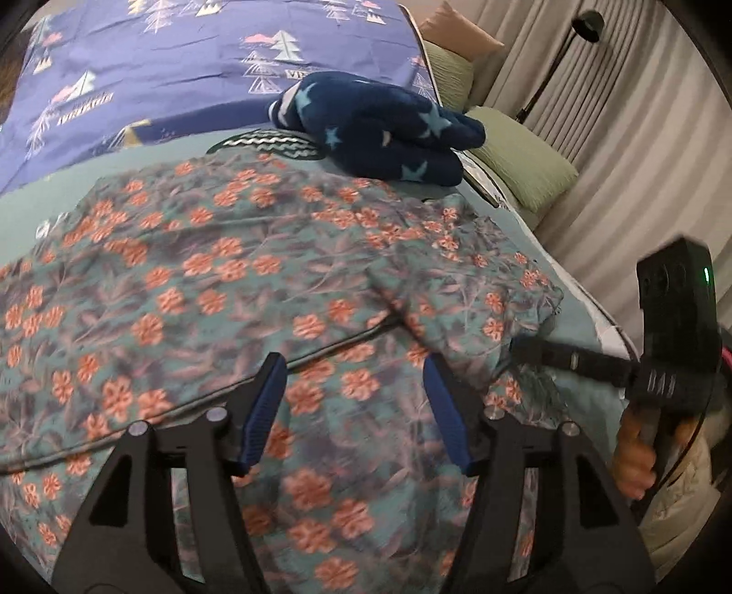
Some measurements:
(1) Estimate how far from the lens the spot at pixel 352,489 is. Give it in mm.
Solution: 106 mm.
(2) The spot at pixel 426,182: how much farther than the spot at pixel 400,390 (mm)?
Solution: 179 mm.
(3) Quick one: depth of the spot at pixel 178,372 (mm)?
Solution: 117 mm.
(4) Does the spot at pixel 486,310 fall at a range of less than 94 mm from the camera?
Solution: No.
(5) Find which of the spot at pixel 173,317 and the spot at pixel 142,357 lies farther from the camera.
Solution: The spot at pixel 173,317.
